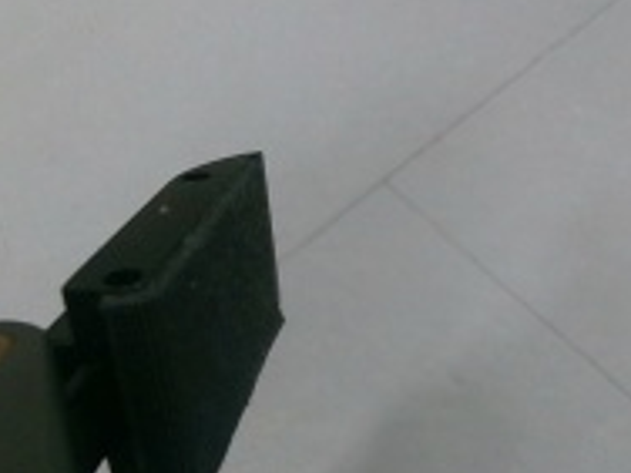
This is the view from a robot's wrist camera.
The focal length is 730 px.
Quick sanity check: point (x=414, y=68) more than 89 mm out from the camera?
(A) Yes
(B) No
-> (A)
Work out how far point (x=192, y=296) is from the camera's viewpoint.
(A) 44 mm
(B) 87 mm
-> (B)
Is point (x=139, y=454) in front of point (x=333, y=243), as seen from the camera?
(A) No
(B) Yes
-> (B)
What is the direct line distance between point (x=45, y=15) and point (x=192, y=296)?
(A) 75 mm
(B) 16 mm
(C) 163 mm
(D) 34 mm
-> (C)
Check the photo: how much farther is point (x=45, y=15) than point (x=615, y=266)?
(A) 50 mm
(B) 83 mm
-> (B)
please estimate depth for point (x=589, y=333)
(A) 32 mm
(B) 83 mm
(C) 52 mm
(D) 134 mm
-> (D)
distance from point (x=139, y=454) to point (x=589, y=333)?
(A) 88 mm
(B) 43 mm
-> (A)
